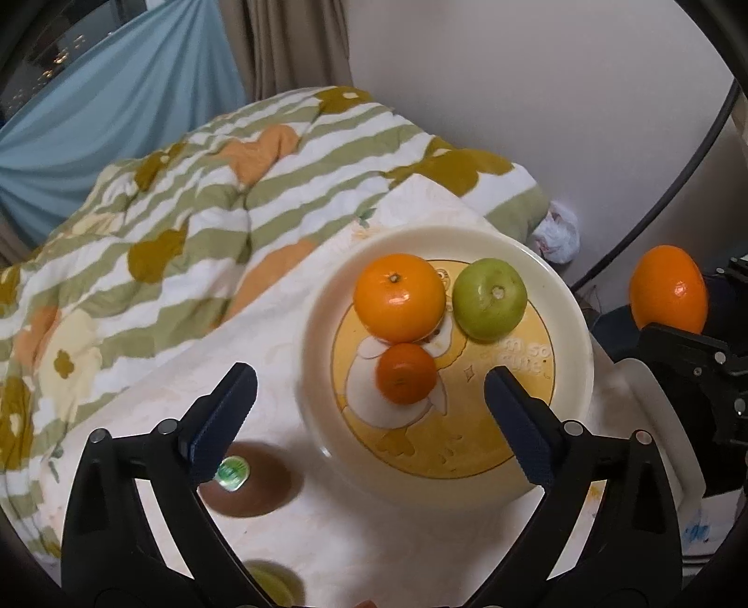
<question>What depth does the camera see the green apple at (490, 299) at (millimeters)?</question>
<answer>160 millimeters</answer>
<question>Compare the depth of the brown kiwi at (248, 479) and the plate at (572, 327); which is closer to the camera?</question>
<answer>The brown kiwi</answer>
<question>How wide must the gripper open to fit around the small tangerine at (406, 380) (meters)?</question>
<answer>0.036 meters</answer>
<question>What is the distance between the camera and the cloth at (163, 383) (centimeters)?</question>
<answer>18.8 centimeters</answer>
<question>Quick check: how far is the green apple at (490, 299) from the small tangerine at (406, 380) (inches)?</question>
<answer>2.7 inches</answer>
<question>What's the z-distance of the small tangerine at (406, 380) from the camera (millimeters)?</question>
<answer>154 millimeters</answer>
